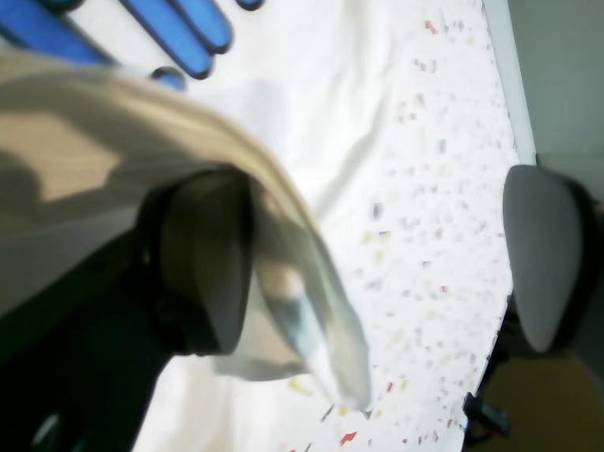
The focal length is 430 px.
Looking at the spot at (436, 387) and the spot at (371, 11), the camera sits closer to the spot at (371, 11).
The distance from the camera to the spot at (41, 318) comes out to 6.9 centimeters.
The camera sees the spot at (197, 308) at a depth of 8.6 centimeters.
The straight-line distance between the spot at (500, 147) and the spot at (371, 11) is 29.1 centimeters.
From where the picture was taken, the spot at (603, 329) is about 6.9 centimeters away.
